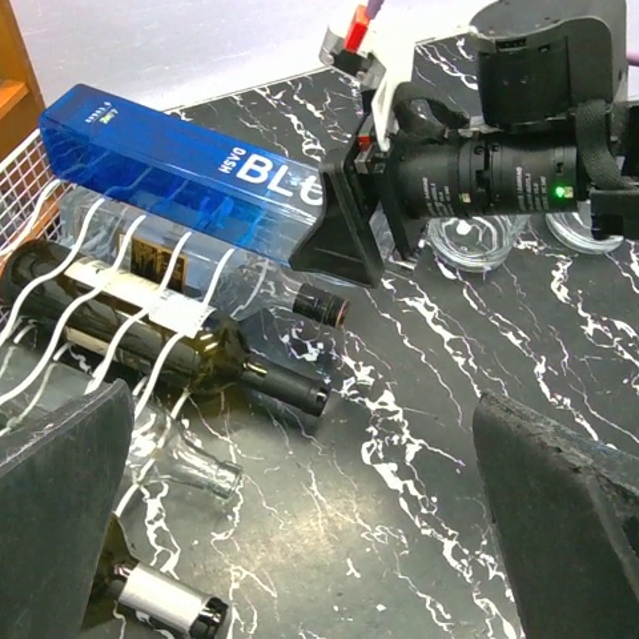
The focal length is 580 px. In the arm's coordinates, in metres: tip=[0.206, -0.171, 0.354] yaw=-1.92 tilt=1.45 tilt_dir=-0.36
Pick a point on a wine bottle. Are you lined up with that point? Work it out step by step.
Wine bottle: pixel (187, 466)
Where the gripper would land if lowered vertically: (257, 592)
Error right in the picture ≈ -0.059 m
Error up in the picture ≈ 0.081 m
Picture right, in the arm's axes = (cos(yaw), sin(yaw)) = (cos(-1.92), sin(-1.92)) = (-0.342, -0.940)
Picture up, in the arm's axes = (-sin(yaw), cos(yaw)) = (0.940, -0.342)
Move = error right * picture right + error up * picture up = -0.059 * (-0.342, -0.940) + 0.081 * (0.940, -0.342) = (0.096, 0.028) m
Target = tip + move = (0.206, -0.171) + (0.096, 0.028) = (0.302, -0.143) m
Distance to move = sqrt(0.096^2 + 0.028^2) = 0.100 m
Lined up (within 0.02 m)? 0.100 >= 0.02, so no
